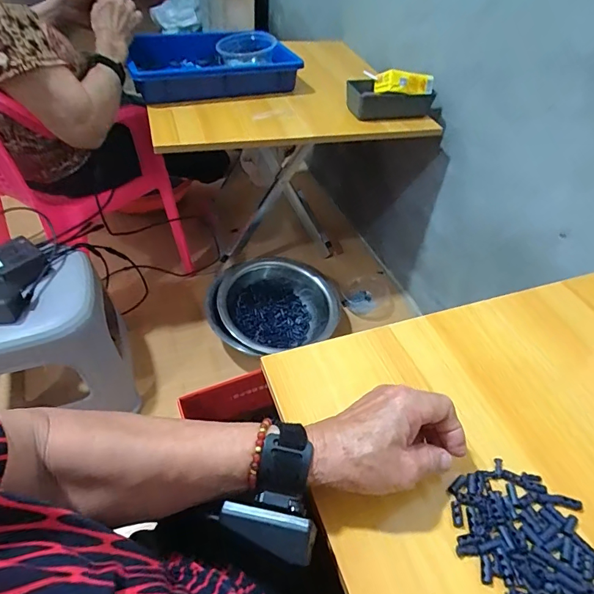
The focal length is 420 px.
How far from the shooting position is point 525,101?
0.799 meters

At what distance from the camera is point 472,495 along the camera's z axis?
360 millimetres

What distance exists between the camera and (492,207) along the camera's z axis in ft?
2.978

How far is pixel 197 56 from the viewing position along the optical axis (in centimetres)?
100.9

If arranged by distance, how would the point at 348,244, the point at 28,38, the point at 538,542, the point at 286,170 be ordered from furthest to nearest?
the point at 348,244 → the point at 286,170 → the point at 28,38 → the point at 538,542

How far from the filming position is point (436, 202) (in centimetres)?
105.5

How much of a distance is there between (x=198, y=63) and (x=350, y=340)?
872mm

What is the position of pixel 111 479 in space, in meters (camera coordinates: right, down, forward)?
(-0.127, 0.125, 0.287)

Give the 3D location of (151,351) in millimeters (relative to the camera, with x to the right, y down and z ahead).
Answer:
(-379, 141, 1098)

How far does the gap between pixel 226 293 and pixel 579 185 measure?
782 mm

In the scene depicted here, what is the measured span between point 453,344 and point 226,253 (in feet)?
2.781

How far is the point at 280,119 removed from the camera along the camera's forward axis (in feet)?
3.049

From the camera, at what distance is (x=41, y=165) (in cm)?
82.8

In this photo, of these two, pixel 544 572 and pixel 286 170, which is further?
pixel 286 170

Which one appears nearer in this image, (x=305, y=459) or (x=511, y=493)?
(x=305, y=459)

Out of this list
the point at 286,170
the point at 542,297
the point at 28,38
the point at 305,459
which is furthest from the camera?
the point at 286,170

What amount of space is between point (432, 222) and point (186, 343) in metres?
0.720

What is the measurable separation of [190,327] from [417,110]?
30.11 inches

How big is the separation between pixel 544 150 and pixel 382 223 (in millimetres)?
546

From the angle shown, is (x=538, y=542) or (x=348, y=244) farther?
(x=348, y=244)

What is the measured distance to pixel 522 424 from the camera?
16.58 inches

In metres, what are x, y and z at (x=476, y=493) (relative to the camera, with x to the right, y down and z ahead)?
(0.154, 0.169, 0.362)

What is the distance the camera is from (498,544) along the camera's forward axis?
0.334 m
